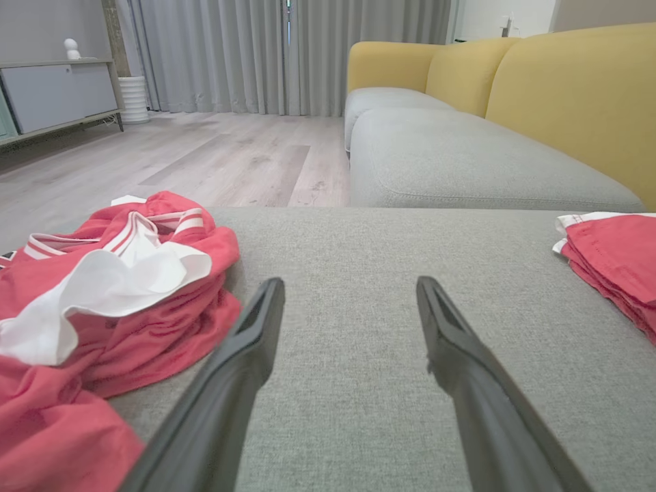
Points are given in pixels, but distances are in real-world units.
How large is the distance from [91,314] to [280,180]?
1.58 meters

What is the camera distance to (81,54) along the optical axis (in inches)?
104.05

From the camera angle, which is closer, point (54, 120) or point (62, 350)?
point (62, 350)

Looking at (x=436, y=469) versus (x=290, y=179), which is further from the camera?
(x=290, y=179)

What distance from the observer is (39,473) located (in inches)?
5.20

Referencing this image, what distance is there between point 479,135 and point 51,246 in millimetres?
946

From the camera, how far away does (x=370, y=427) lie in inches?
6.53

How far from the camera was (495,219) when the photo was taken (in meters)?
0.39

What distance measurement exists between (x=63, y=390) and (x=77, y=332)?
0.094 ft

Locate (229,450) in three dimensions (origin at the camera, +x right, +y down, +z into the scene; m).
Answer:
(-0.019, 0.039, 0.063)

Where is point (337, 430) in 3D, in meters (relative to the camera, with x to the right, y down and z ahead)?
(0.005, 0.094, 0.165)

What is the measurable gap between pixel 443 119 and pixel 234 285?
1085mm

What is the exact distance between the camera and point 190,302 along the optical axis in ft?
0.69

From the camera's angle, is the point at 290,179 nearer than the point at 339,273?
No

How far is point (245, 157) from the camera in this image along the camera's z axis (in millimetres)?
2053

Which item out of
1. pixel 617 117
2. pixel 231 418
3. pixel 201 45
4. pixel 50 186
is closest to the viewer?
pixel 231 418

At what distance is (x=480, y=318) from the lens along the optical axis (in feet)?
0.75

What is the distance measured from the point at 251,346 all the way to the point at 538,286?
0.26 m

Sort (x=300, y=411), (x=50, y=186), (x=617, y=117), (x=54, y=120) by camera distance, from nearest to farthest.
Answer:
(x=300, y=411) → (x=617, y=117) → (x=50, y=186) → (x=54, y=120)

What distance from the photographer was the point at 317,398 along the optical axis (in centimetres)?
18.0

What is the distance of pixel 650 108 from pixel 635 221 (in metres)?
0.64

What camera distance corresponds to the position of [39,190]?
156.2 centimetres

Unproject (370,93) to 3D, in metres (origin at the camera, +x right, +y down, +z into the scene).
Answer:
(0.269, -0.968, 2.136)
